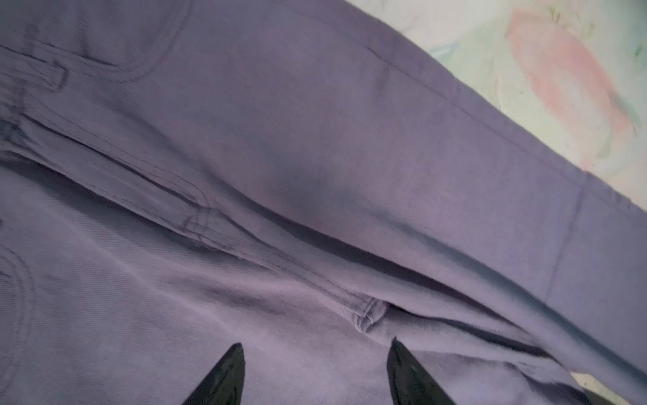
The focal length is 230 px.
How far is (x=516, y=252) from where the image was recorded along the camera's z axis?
0.700 ft

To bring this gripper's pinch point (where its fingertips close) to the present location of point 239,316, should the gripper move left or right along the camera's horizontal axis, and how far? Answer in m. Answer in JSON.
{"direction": "left", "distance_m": 0.061}

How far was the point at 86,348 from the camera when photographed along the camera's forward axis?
158mm

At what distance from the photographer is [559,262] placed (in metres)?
0.221

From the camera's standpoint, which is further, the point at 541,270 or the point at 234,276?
the point at 541,270

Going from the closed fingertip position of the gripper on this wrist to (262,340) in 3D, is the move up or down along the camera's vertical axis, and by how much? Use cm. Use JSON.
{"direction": "down", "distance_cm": 4.5}

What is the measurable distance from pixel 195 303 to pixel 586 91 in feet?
1.331

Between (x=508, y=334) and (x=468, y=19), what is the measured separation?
0.274m

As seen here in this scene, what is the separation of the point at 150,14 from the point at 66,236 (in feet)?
0.525

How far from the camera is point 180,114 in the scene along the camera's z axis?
0.554ft

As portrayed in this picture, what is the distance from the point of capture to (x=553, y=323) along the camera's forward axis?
8.65 inches

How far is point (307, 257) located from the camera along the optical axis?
0.598ft

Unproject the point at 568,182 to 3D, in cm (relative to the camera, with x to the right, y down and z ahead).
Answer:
(24.8, -2.7, 22.3)

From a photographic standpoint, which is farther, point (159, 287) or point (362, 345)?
point (362, 345)

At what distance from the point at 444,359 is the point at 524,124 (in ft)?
0.717

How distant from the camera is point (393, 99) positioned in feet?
0.639

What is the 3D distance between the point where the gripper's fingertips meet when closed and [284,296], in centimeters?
9.0

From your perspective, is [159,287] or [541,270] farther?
[541,270]

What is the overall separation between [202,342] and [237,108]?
16.9cm

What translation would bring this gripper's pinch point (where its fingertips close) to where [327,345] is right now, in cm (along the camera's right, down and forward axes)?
(0.7, 5.3, 9.1)

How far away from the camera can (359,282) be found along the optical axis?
18.7 centimetres

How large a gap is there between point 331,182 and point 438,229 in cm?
10.4

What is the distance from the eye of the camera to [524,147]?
0.215m

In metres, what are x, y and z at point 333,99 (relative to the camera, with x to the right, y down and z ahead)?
(0.013, -0.086, 0.187)

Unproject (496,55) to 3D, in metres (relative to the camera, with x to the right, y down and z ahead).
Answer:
(0.165, -0.135, 0.210)
